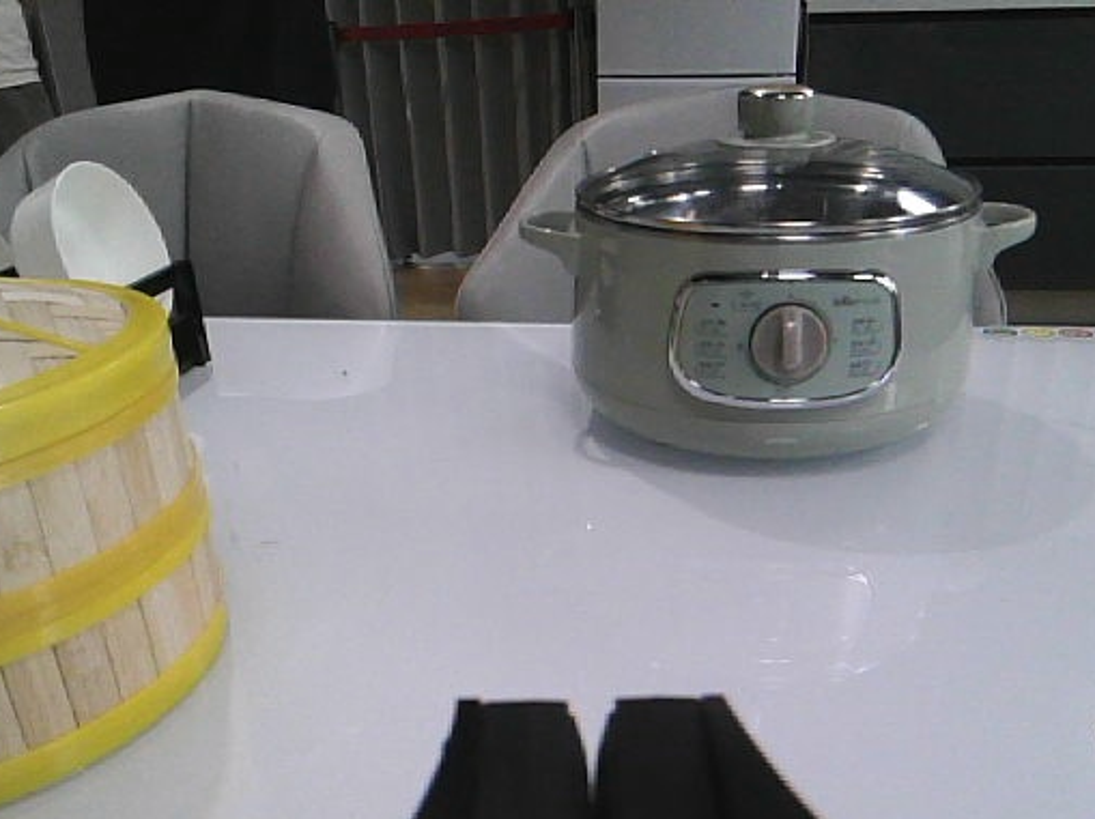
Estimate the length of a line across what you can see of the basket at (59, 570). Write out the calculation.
Actual size: about 19.8 cm
Edge pixels: (62, 282), (62, 777)
Apparent size = 777 - 282 = 495 px
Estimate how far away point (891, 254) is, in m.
0.546
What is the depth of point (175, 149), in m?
1.029
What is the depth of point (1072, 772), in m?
0.373
